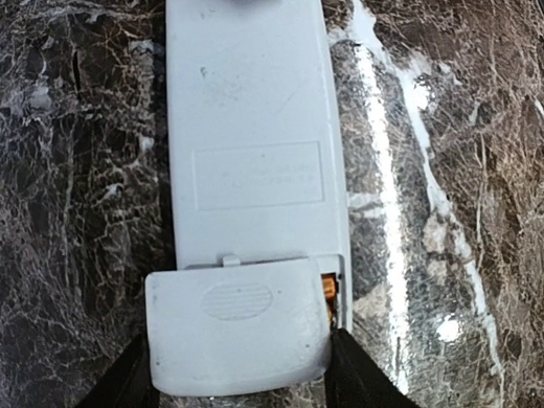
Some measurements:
the orange battery @ <329, 289> left-right relation to gripper:
Right.
lateral gap from the fingertips to the moulded label @ <257, 176>:
Right by 0.4 cm.
in-plane offset from the gripper's centerline to the remote control @ <249, 115>:
Right by 0.2 cm / up by 5.5 cm.
required vertical fingertip shift to the orange battery @ <329, 289>, wrist frame:
Up by 1.0 cm.
depth of the orange battery @ <329, 289>:
10.0 cm.
